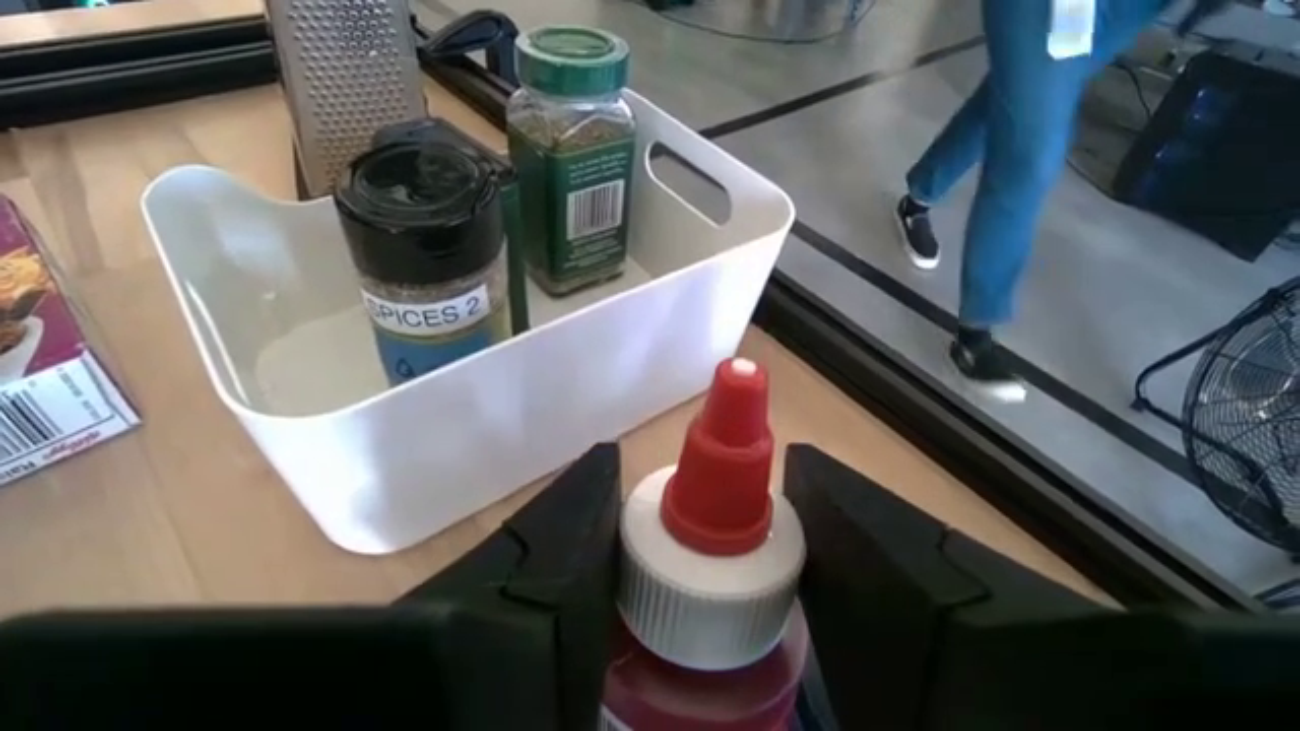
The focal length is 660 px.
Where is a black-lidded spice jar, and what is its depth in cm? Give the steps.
Location: (417, 193)
Edges: (360, 273), (502, 232)
Span in the image = sqrt((502 - 360)^2 + (273 - 232)^2) = 148 px
True span ≈ 4.0 cm
Depth = focal length * true span / span in the image = 660 * 4.0 / 148 = 17.8 cm
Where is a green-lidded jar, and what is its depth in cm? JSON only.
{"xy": [571, 122], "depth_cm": 26.2}
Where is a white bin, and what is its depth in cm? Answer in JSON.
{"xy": [399, 457], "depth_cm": 18.3}
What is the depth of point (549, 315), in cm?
30.5
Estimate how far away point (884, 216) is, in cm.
203.5
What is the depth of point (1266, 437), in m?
1.241
